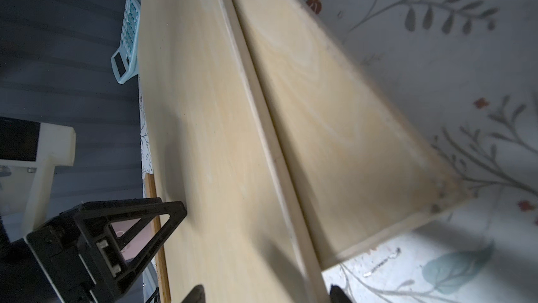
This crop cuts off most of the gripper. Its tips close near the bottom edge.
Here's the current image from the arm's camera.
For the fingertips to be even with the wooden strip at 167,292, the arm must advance 13.2 cm.
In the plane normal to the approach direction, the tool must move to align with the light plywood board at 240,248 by 1.6 cm to the left and 0.1 cm up.
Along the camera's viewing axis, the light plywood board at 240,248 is 12.0 cm out.
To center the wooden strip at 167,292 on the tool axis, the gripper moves 14.0 cm to the left and 17.4 cm down.
